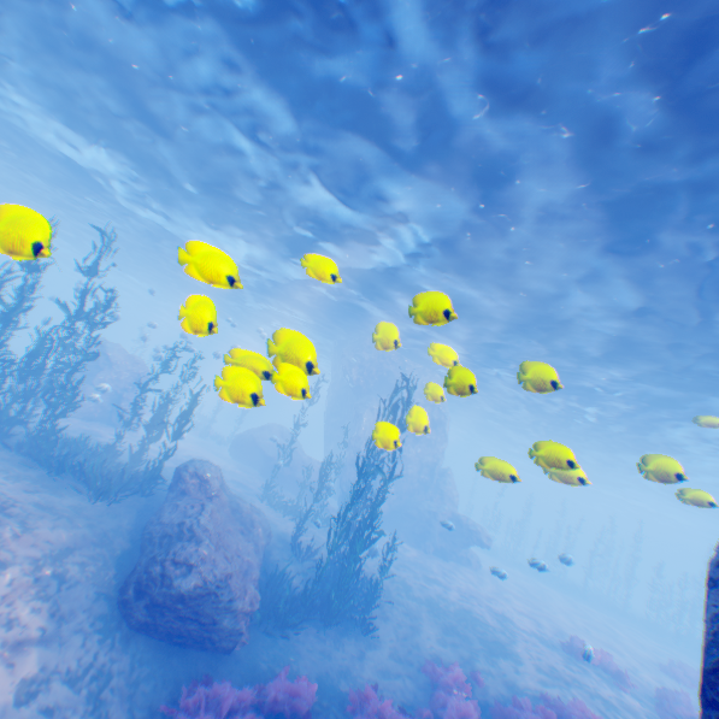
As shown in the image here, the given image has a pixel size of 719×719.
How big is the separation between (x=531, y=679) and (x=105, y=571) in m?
13.3

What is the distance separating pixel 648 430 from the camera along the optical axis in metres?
25.5

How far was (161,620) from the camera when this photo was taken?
8979 mm

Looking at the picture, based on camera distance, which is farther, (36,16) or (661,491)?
(661,491)

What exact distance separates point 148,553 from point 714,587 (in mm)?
11372

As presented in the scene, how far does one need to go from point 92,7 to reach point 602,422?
109 ft

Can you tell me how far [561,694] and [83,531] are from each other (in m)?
14.9

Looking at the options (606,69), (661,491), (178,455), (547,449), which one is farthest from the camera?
(661,491)

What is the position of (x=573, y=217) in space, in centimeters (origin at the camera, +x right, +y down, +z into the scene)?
(618, -411, 1120)

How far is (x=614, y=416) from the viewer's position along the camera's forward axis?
25.4 metres

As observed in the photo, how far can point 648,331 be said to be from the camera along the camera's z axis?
1511cm

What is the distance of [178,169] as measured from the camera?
17.3m

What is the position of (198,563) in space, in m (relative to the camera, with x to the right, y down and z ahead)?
(-4.00, 5.03, 9.51)

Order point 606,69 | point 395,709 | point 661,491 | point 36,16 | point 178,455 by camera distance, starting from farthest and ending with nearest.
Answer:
1. point 661,491
2. point 178,455
3. point 36,16
4. point 395,709
5. point 606,69

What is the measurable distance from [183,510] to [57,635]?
4.31 m

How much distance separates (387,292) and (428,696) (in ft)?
54.5

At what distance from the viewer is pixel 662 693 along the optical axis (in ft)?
50.0

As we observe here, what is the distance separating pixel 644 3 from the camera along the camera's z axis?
639 cm

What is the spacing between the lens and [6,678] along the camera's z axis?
6.41 metres

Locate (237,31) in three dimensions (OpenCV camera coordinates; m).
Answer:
(-3.10, -8.35, 9.70)

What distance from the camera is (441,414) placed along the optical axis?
1226 inches
